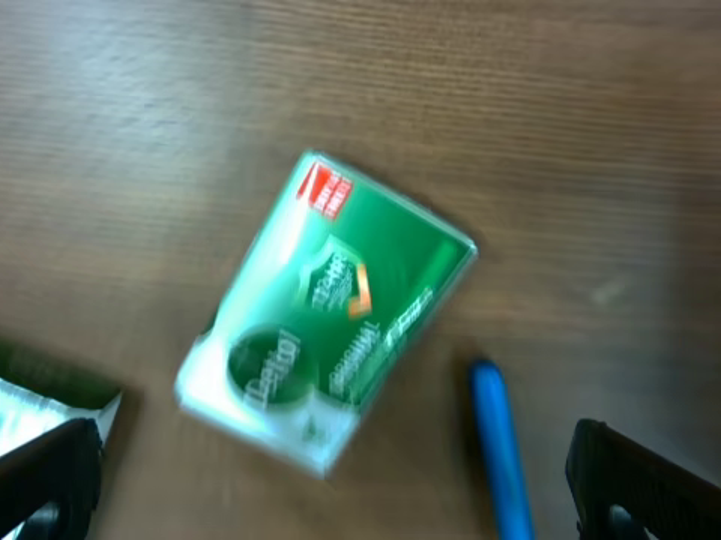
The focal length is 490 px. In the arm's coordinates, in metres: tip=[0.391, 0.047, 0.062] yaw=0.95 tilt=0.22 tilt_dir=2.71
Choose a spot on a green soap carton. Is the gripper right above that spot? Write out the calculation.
Green soap carton: pixel (358, 261)
Where the gripper would land: (340, 346)
Gap right in the image ≈ 0.005 m
Gap up in the image ≈ 0.026 m
Image right, in the arm's axes = (cos(yaw), sin(yaw)) = (cos(0.95), sin(0.95)) = (0.582, 0.813)
Image up, in the arm's axes = (-sin(yaw), cos(yaw)) = (-0.813, 0.582)
Move = gap right · image right + gap up · image up = 0.005 · (0.582, 0.813) + 0.026 · (-0.813, 0.582) = (-0.018, 0.019) m
New position = tip + move = (0.391, 0.047) + (-0.018, 0.019) = (0.373, 0.066) m
Length of the move = √((-0.018)² + 0.019²) = 0.026 m
Lined up (within 0.02 m)? 0.026 ≥ 0.02, so no
